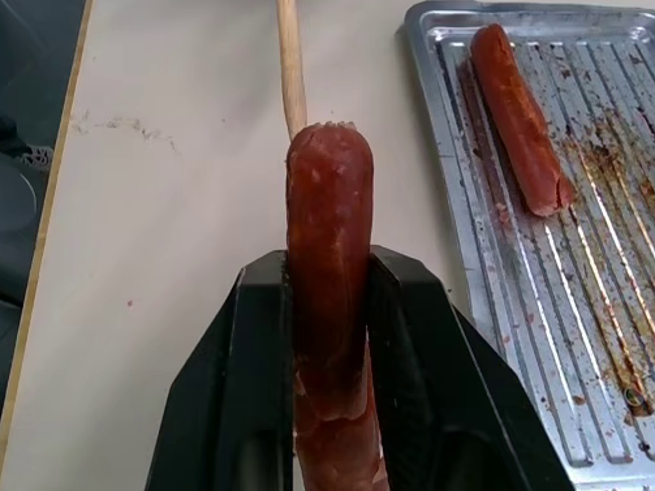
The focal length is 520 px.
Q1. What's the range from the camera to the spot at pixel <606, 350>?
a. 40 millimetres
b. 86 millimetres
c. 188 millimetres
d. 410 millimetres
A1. c.

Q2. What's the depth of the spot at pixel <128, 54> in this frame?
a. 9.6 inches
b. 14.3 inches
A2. a.

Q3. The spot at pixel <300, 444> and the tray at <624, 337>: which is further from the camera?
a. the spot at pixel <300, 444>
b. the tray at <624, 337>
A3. b.

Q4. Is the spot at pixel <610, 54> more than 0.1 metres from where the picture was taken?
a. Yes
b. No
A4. a.

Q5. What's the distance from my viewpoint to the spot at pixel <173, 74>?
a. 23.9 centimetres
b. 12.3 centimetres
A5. a.

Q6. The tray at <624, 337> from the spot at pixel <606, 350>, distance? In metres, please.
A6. 0.009 metres

